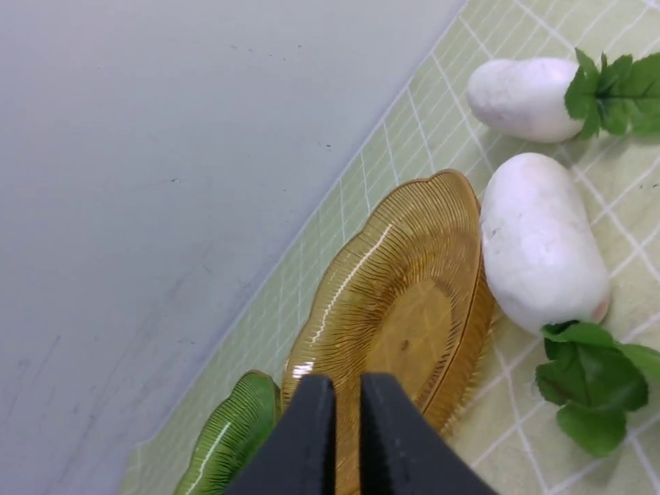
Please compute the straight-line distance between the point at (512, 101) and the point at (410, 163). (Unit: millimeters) 248 mm
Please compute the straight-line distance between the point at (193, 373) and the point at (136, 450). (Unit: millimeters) 226 mm
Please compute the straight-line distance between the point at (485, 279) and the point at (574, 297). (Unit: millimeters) 49 mm
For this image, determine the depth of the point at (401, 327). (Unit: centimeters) 47.8 cm
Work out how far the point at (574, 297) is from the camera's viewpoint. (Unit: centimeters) 27.9 cm
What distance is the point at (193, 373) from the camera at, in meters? 1.026 m
